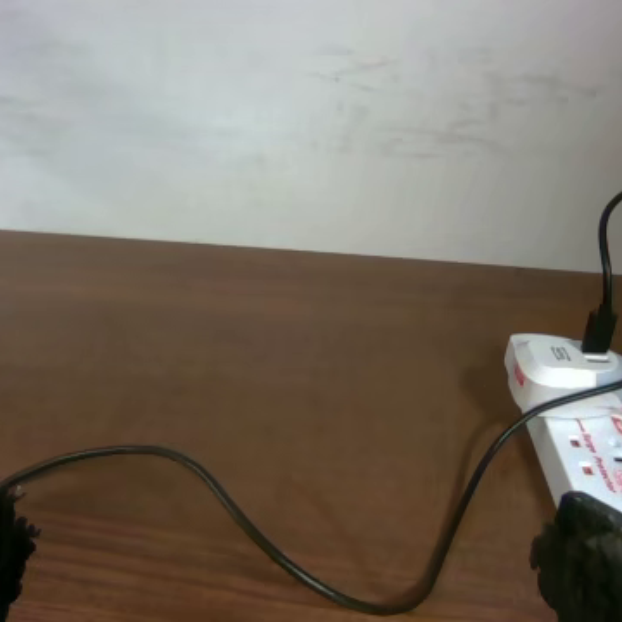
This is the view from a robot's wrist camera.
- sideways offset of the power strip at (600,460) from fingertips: Right 7.0in
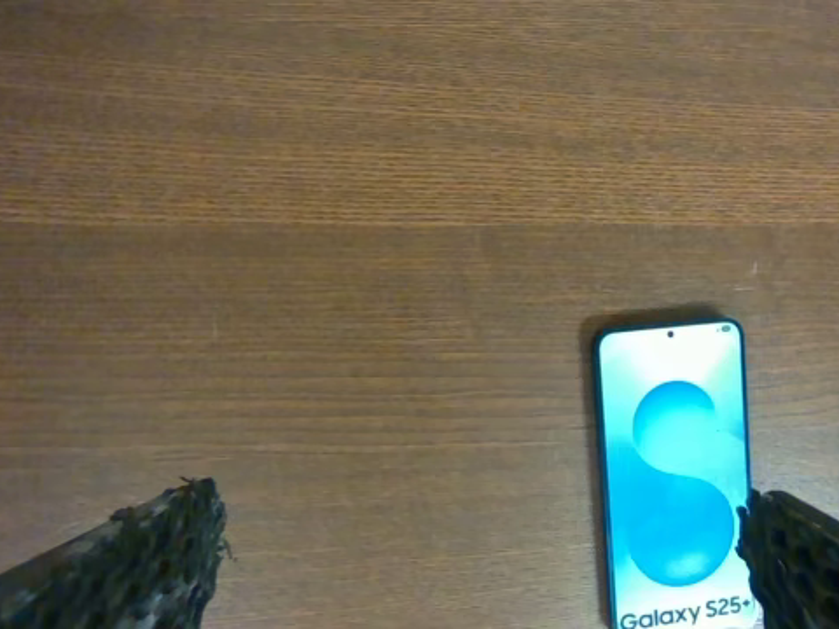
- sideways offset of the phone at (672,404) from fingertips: Right 3.5in
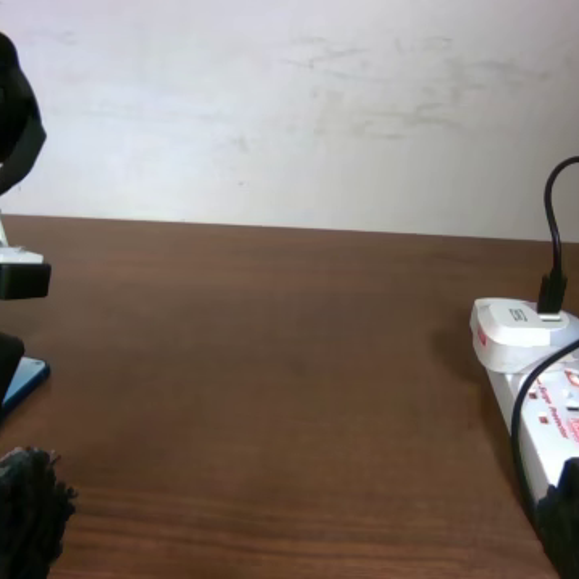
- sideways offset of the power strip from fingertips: Right 6.2in
